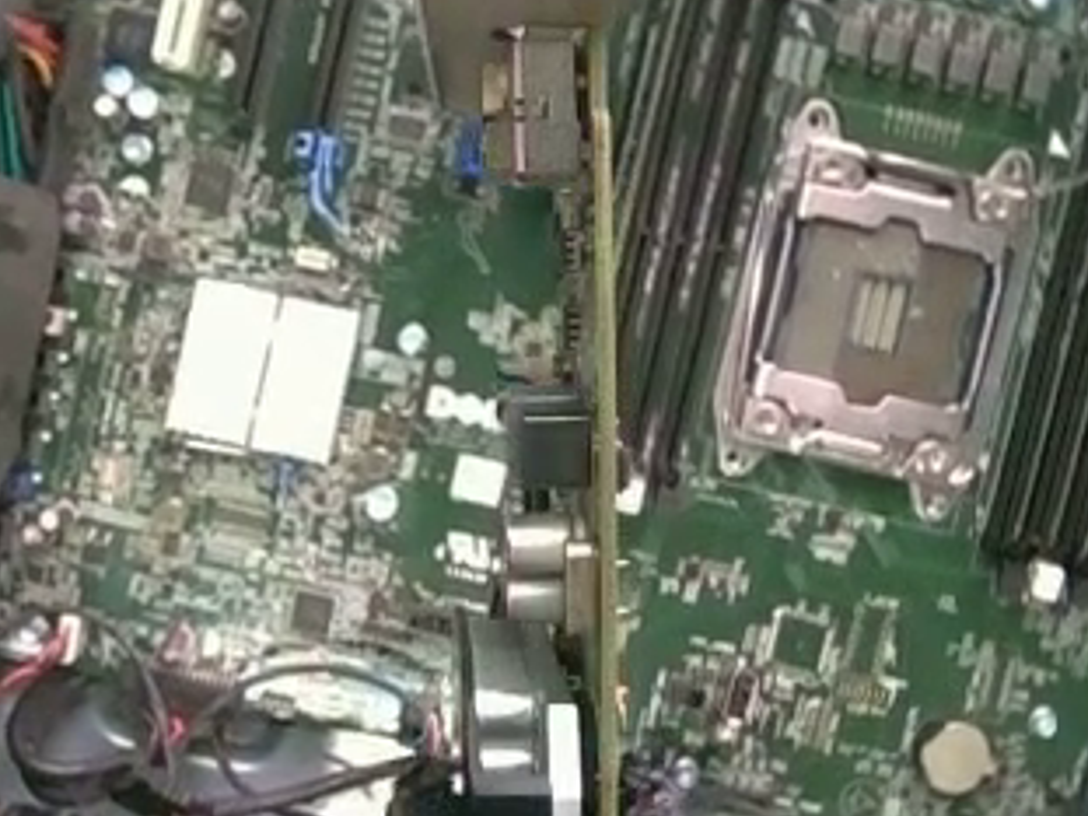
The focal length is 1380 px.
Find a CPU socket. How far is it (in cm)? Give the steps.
Location: (883, 271)
Edge pixels: (842, 463), (911, 159)
Size in pixels = √((911 − 842)² + (463 − 159)²) = 312 px
Real size ≈ 8.4 cm
Depth = focal length × real size ÷ size in pixels = 1380 × 8.4 ÷ 312 = 37.2 cm
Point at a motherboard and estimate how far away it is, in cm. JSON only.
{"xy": [932, 159], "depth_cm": 37.2}
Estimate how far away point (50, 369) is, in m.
0.369
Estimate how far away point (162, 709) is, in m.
0.367
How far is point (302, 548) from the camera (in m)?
0.374
